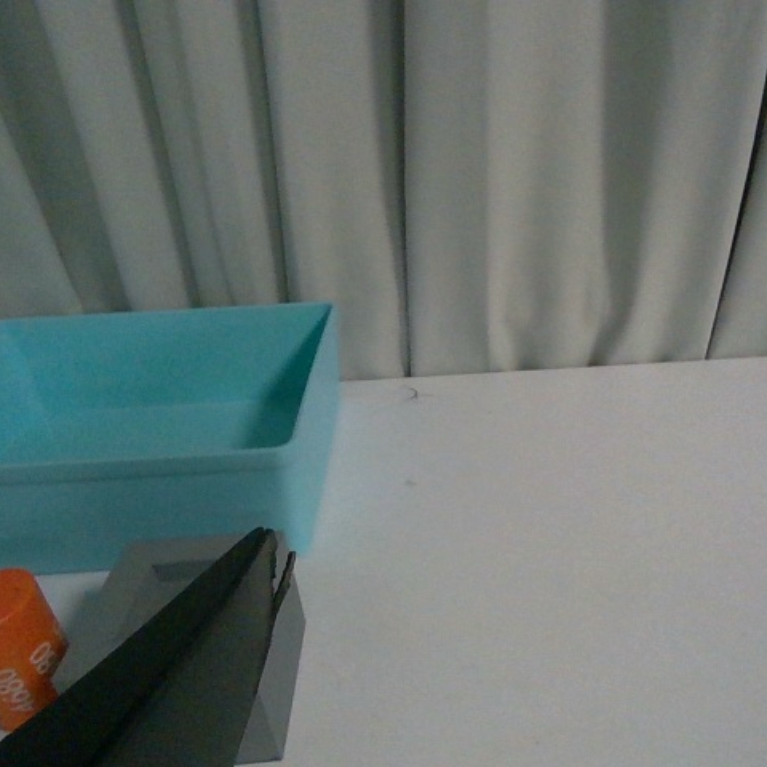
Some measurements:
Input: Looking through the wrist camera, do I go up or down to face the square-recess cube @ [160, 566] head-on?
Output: down
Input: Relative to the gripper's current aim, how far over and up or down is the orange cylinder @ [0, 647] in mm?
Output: left 240 mm, down 204 mm
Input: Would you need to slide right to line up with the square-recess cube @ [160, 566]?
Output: no
